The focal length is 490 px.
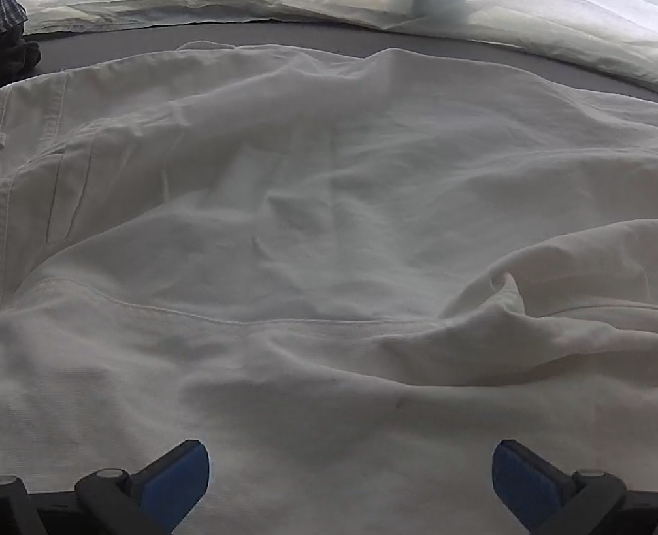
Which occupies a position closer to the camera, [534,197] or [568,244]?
[568,244]

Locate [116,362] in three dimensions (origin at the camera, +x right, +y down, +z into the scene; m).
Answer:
(-0.086, 0.036, 0.181)

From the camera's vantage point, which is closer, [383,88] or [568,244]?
[568,244]

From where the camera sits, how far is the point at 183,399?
0.611ft

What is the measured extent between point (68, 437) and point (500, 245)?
0.22m

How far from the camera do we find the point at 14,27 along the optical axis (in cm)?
35.3

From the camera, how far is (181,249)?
233mm

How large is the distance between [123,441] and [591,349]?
18.8 cm

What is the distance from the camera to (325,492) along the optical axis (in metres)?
0.17

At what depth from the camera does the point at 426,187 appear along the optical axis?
28.7 centimetres

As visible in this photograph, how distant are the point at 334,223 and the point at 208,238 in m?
0.07

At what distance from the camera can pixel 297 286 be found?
0.23m

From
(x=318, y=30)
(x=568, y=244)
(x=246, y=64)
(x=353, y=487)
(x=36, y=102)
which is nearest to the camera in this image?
(x=353, y=487)

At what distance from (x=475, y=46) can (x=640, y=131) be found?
205 mm

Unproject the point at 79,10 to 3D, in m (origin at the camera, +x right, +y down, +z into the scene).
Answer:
(-0.322, -0.343, 0.508)

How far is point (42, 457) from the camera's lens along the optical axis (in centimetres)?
14.9

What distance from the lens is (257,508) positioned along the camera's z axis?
0.16 meters

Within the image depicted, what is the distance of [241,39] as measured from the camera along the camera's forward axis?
45.6 centimetres

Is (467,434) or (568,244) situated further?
(568,244)

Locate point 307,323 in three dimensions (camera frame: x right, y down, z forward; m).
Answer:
(-0.009, 0.024, 0.207)

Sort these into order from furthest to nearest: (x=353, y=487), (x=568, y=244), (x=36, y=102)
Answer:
(x=36, y=102)
(x=568, y=244)
(x=353, y=487)

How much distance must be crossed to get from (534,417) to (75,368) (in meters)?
0.18

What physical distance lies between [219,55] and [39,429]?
26.6cm
